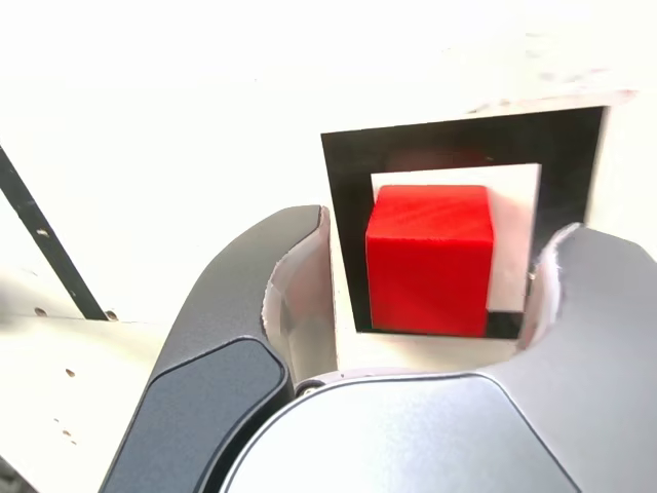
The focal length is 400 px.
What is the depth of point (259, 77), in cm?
15.1
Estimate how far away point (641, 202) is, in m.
0.140
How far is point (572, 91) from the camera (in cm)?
12.8
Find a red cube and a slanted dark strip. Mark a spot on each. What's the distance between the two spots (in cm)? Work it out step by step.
Red cube: at (429, 238), depth: about 12.7 cm
Slanted dark strip: at (42, 240), depth: about 23.7 cm
Offset across the image: about 20.1 cm
Depth offset = 23.7 - 12.7 = 11.0 cm
Total distance = sqrt(offset across the image^2 + depth offset^2) = sqrt(20.1^2 + 11.0^2) = 22.9 cm
